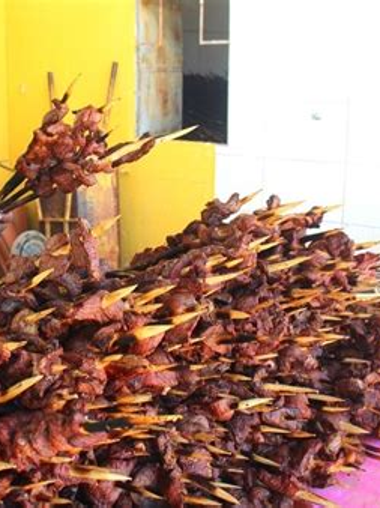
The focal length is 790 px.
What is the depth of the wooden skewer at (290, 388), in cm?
232.2
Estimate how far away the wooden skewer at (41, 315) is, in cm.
188.6
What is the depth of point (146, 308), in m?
2.00
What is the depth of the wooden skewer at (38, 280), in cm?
199.6
